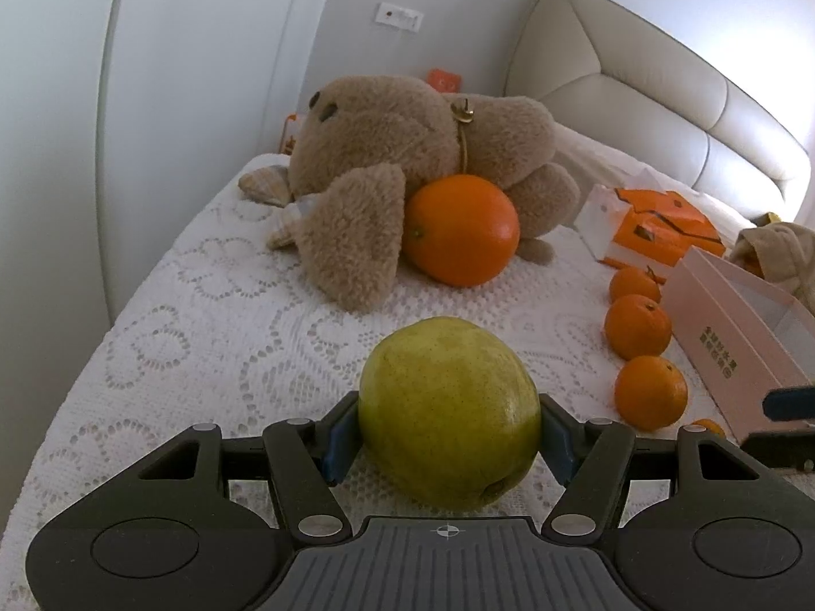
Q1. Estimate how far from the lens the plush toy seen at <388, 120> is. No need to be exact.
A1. Approximately 0.24 meters.

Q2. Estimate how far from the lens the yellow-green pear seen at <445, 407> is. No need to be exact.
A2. Approximately 0.11 meters.

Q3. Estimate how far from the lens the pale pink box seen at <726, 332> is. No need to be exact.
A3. Approximately 0.27 meters.

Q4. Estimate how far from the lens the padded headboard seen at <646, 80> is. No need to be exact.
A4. Approximately 1.37 meters.

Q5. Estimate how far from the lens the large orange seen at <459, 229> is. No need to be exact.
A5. Approximately 0.24 meters.

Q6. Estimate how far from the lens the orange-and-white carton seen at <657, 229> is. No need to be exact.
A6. Approximately 0.39 meters.

